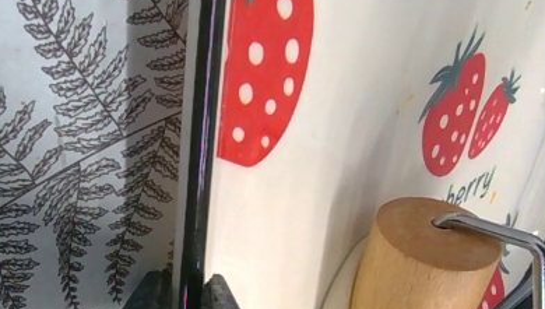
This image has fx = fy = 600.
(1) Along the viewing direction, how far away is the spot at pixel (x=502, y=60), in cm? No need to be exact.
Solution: 28 cm
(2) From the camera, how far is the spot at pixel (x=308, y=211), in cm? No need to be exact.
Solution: 19 cm
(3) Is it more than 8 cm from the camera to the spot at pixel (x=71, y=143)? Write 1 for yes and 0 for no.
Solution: 1
